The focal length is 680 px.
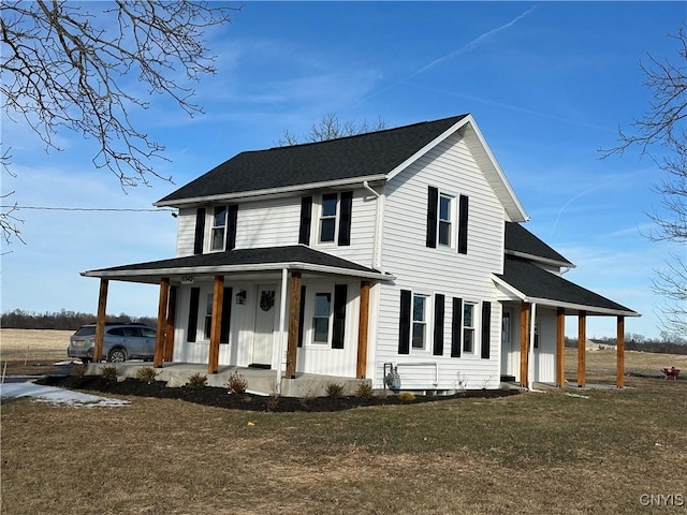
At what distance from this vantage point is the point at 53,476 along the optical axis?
7402mm

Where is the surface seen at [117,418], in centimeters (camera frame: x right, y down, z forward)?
(-396, 283, 1193)

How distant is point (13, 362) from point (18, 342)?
891 inches

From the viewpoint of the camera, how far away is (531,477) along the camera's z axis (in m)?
8.15

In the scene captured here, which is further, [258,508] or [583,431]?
[583,431]

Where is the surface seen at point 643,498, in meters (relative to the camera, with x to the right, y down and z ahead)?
(3.25, 2.61, 7.37)

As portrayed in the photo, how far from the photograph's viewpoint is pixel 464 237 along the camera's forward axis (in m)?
19.3

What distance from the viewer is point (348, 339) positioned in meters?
16.9

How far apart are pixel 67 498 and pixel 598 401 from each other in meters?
14.2

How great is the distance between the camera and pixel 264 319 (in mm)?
18906

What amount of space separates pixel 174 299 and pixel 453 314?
8.50 meters

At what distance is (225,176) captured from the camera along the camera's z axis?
21.9 m

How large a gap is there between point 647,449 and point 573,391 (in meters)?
10.2

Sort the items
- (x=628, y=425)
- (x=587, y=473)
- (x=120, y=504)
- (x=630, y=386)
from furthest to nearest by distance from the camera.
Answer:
(x=630, y=386) → (x=628, y=425) → (x=587, y=473) → (x=120, y=504)

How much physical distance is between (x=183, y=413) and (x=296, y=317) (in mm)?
3389

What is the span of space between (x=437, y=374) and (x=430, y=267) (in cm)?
287

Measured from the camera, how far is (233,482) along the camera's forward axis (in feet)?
24.8

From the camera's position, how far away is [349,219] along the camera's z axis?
17.4 m

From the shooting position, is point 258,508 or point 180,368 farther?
point 180,368

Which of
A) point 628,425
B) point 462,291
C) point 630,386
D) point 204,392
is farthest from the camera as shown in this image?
point 630,386

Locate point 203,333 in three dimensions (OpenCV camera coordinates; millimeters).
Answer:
(-4145, 2239, 20141)

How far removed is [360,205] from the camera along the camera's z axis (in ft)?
56.8

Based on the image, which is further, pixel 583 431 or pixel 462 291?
pixel 462 291
